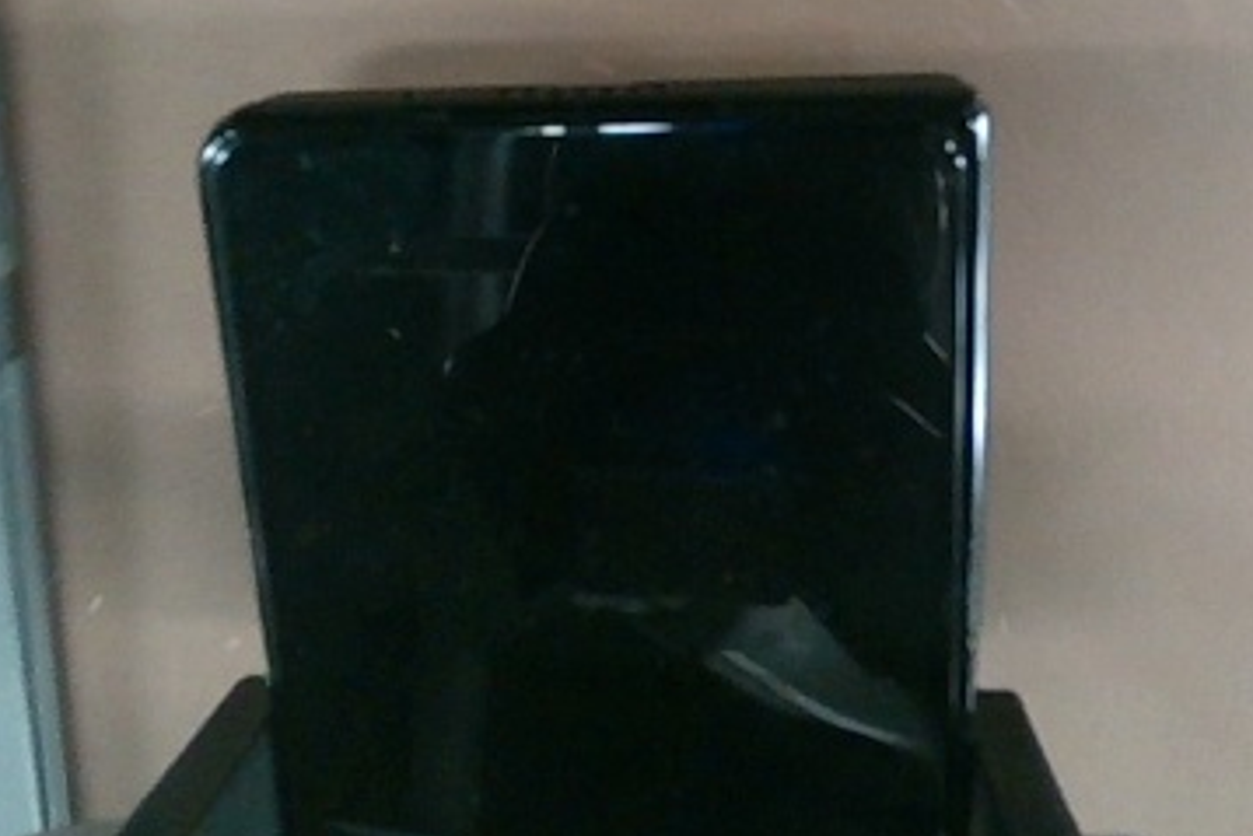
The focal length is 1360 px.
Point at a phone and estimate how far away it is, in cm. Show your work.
Position in the image: (607, 372)
Edge pixels: (264, 593), (970, 574)
Size in pixels = sqrt((970 - 264)^2 + (593 - 574)^2) = 706 px
Real size: about 7.0 cm
Distance from the camera = focal length * real size / size in pixels = 1360 * 7.0 / 706 = 13.5 cm
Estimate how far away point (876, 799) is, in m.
0.134
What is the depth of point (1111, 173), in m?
0.156
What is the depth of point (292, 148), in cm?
12.1
